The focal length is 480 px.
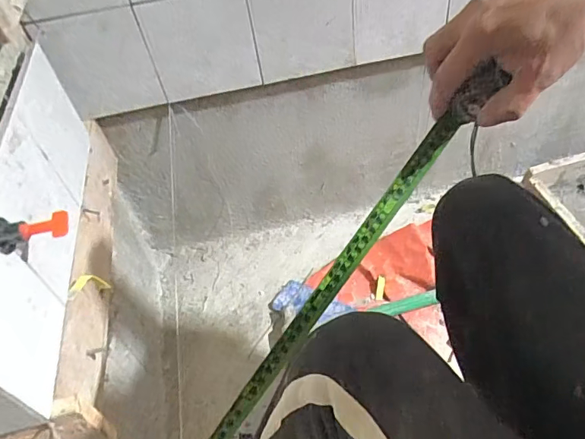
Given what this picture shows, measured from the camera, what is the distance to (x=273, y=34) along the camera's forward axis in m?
0.729

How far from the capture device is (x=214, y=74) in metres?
0.752

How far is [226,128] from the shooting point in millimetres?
848

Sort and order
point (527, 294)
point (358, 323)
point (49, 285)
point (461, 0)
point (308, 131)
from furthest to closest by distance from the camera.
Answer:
point (308, 131) → point (461, 0) → point (49, 285) → point (527, 294) → point (358, 323)

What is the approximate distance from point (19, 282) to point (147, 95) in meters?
0.396

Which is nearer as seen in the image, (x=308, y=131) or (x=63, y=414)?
(x=63, y=414)

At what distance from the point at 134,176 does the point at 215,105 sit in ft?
0.708

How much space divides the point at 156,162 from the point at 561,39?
71.0 centimetres

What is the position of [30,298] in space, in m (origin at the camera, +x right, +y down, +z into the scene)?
(-0.244, 0.075, 0.459)

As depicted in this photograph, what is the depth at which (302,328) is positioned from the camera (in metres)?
0.380

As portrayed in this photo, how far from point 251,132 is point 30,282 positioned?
1.596 feet

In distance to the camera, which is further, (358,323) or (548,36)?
(358,323)

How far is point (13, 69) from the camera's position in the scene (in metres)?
0.593

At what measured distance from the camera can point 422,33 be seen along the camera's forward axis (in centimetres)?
75.0

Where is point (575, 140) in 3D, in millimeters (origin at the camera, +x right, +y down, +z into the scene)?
(616, -171, 1006)

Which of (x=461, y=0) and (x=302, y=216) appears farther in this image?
(x=302, y=216)

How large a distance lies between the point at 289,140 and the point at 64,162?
0.400 metres

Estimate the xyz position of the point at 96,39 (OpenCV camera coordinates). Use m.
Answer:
(-0.268, -0.246, 0.686)

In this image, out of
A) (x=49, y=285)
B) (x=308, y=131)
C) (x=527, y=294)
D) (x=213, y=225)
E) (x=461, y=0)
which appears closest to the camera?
(x=527, y=294)

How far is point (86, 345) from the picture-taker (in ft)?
1.779

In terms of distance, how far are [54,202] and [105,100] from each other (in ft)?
0.839

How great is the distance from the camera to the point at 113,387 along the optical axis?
0.643m

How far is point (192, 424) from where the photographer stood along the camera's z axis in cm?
85.2
